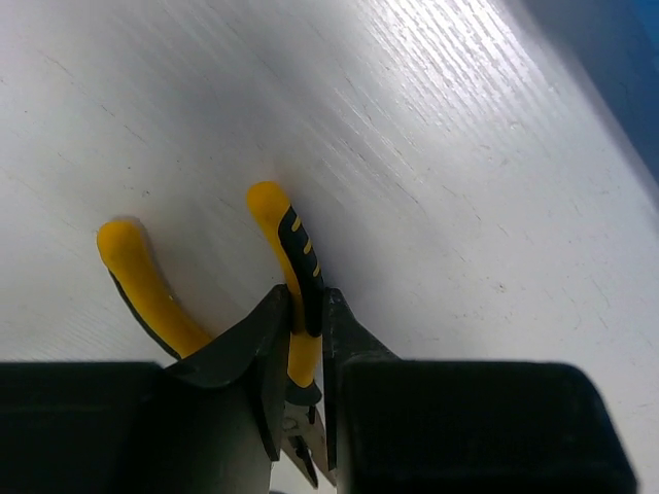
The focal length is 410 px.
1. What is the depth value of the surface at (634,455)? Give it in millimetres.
I'd say 202 mm.
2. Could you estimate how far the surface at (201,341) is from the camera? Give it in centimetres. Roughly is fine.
Approximately 16 cm.
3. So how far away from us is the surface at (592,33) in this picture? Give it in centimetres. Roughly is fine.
11 cm.
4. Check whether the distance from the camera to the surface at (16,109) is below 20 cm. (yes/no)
Yes
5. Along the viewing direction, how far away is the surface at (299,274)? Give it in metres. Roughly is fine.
Looks like 0.14 m.
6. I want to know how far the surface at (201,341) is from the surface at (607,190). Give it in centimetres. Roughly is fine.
Somewhere around 15 cm.
